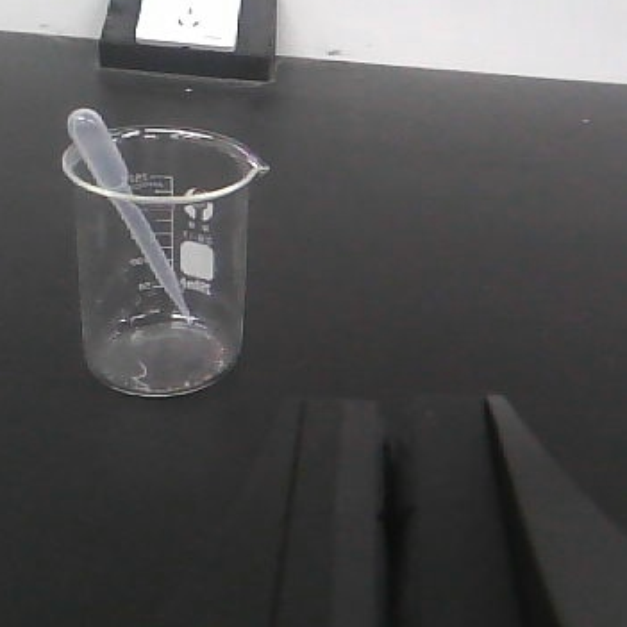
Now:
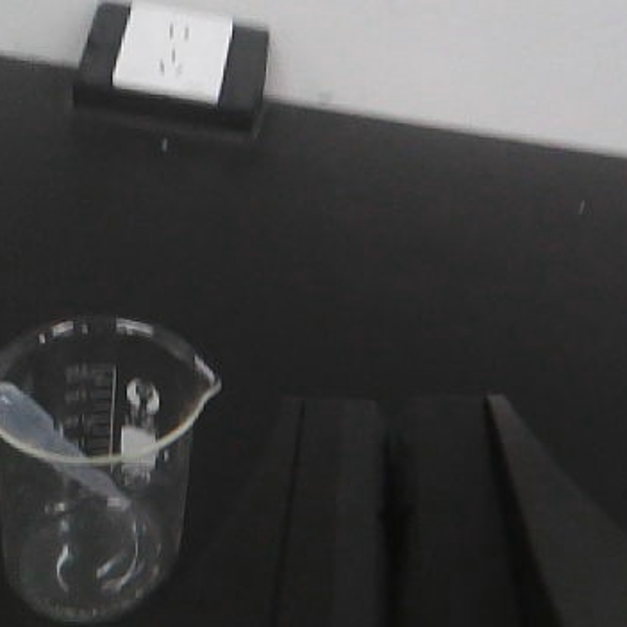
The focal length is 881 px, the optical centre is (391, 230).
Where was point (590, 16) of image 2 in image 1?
out of view
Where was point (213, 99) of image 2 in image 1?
[230, 48]
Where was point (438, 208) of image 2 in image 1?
[450, 124]
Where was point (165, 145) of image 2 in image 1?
[189, 89]
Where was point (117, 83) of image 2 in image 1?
[139, 36]
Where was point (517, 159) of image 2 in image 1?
[521, 90]
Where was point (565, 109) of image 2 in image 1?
[562, 43]
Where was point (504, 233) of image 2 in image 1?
[515, 139]
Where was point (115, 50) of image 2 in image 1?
[136, 9]
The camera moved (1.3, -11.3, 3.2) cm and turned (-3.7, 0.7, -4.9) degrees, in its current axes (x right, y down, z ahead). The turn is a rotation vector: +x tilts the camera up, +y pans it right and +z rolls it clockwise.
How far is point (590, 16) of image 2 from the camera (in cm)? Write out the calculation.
In image 1: out of view, so can't triangulate
Estimated depth ≈ 78.6 cm
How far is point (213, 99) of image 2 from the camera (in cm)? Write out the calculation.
In image 1: (230, 48)
Lens distortion: small
With the camera's turn undone = (230, 48) rotated by (3.7, -0.7, 4.9) degrees = (235, -27)
Shift in y = -27 − 99 = -126 px
Pixels from centre = -27 − 230 = -257 px
Depth = (focal length × move down − pixels from centre × move ahead) ÷ shift = (881 × (-11.3) − (-257) × 3.2) ÷ (-126) = (-9955.3 − (-822.4)) ÷ (-126) = -9132.9 ÷ (-126) = 72.5 cm
